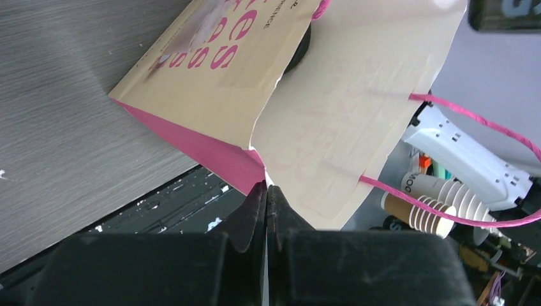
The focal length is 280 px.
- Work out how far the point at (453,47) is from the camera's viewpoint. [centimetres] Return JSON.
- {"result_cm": 63.5}
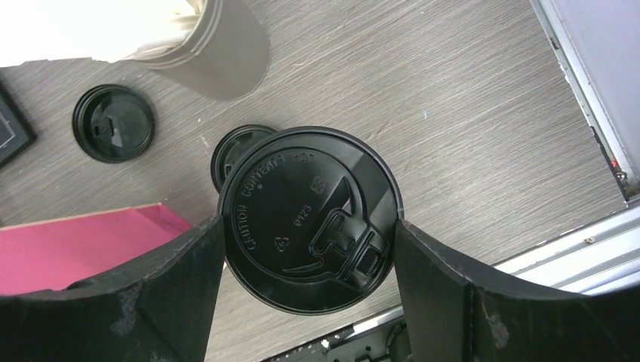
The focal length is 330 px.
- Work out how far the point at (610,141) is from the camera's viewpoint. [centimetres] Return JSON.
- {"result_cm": 34.3}
